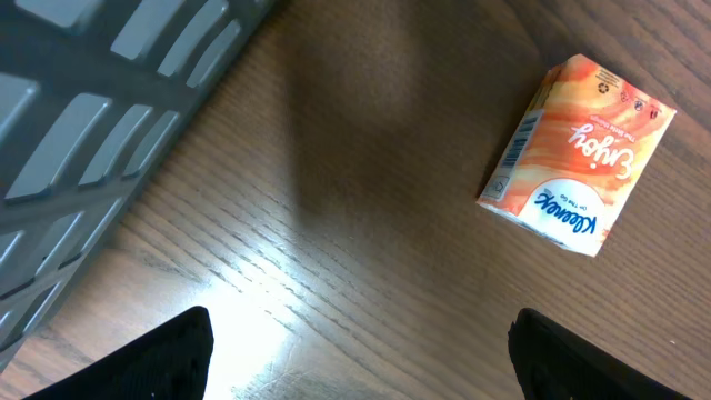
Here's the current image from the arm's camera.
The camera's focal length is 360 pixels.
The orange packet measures 2.2 inches across.
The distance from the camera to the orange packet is 6.0 inches.
